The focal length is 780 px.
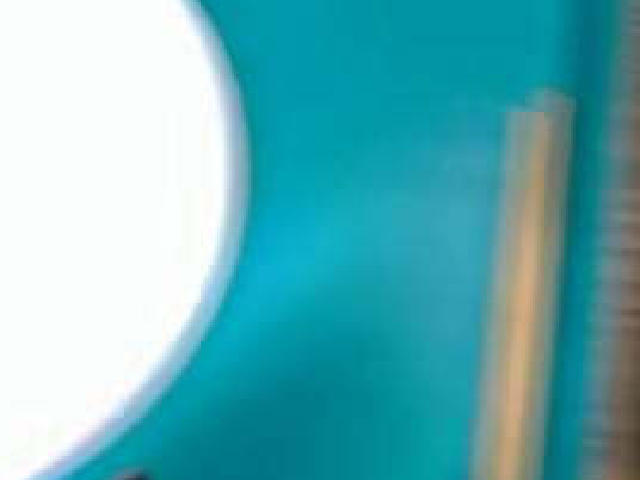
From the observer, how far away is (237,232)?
0.793 feet

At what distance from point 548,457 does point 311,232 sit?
0.097m

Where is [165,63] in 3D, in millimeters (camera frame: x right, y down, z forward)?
(-43, -51, 235)

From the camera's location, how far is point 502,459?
0.726 ft

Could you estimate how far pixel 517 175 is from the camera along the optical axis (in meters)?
0.237

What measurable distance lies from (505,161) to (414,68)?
4.2 centimetres

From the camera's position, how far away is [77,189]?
0.240 metres

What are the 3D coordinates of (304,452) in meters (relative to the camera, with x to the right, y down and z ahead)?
(-0.003, 0.062, 0.230)

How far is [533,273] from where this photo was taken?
0.229m

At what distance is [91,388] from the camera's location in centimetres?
22.6

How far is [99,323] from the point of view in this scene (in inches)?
9.14

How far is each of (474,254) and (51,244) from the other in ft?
0.403

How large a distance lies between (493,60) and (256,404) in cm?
12.9

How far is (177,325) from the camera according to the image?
8.81 inches

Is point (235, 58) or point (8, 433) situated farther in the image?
point (235, 58)

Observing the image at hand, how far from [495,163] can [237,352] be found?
0.097m

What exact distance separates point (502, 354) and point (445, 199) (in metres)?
0.051

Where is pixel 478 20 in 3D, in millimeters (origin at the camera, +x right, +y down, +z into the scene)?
(52, -71, 246)

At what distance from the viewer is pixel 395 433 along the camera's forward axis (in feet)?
0.750
